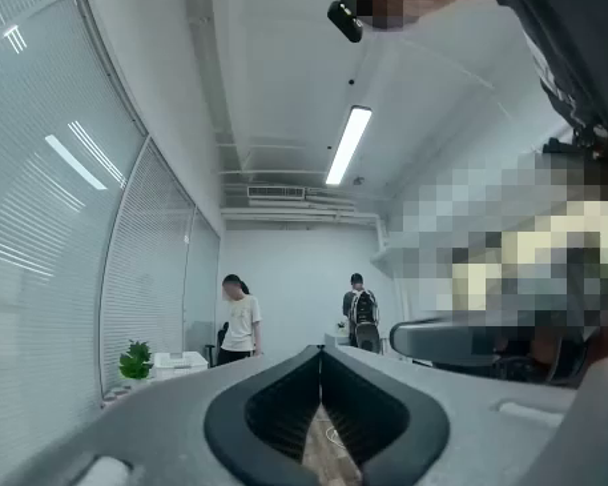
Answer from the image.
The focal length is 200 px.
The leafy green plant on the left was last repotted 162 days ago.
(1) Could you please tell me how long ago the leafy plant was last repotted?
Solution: 162 days ago
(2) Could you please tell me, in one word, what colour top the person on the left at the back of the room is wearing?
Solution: White
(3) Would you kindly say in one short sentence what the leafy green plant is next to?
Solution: The plant is next to a pale, box-like object.
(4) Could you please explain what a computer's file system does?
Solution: It organises how files are stored and found on a storage device.
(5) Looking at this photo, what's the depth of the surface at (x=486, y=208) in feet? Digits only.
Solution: 6.1
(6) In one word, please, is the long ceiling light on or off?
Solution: On
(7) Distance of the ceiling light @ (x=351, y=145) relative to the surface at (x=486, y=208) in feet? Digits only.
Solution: 5.9
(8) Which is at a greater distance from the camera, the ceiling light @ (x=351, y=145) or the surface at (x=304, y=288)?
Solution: surface at (x=304, y=288)
